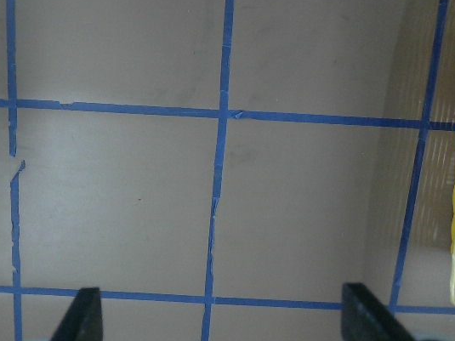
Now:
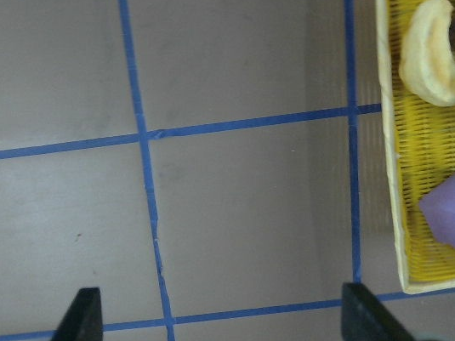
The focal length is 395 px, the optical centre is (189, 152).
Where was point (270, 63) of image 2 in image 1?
[359, 65]
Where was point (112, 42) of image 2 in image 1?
[214, 17]
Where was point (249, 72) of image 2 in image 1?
[337, 70]
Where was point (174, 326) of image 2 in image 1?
[213, 305]
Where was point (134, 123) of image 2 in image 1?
[217, 99]
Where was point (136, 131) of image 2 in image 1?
[217, 107]
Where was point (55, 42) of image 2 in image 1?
[159, 7]
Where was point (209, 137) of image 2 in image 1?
[286, 125]
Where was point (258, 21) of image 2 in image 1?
[355, 23]
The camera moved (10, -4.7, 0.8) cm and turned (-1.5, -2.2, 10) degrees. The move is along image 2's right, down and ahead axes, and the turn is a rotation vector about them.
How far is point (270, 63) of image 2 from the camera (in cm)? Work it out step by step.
Match in image 1: (359, 65)
Lens distortion: small
Without the rotation = (359, 65) rotated by (1.5, 2.2, -10) degrees = (359, 22)
Disparity in x = 359 − 270 = 89 px
Pixels from centre = 359 − 189 = 170 px
Depth = (focal length × move right − pixels from centre × move ahead) ÷ disparity = (395 × 10 − 170 × 0.8) ÷ 89 = (3950 − 136) ÷ 89 = 3814 ÷ 89 = 42.9 cm
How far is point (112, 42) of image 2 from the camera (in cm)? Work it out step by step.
Match in image 1: (214, 17)
Lens distortion: small
Without the rotation = (214, 17) rotated by (1.5, 2.2, -10) degrees = (204, 1)
Disparity in x = 204 − 112 = 92 px
Pixels from centre = 204 − 189 = 15 px
Depth = (focal length × move right − pixels from centre × move ahead) ÷ disparity = (395 × 10 − 15 × 0.8) ÷ 92 = (3950 − 12) ÷ 92 = 3938 ÷ 92 = 42.8 cm
